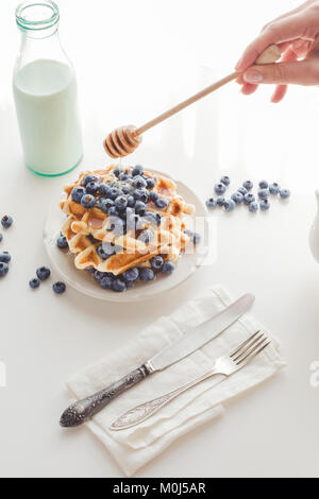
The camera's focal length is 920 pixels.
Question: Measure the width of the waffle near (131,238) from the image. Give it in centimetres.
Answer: About 12.6 centimetres.

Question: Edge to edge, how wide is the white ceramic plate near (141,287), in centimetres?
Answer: About 16.1 centimetres.

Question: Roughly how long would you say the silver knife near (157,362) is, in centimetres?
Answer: About 22.9 centimetres.

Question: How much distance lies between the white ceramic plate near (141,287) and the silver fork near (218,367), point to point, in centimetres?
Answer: About 11.9 centimetres.

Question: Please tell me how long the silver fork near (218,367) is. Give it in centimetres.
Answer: About 17.9 centimetres.

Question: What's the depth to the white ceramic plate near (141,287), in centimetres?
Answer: About 95.3 centimetres.

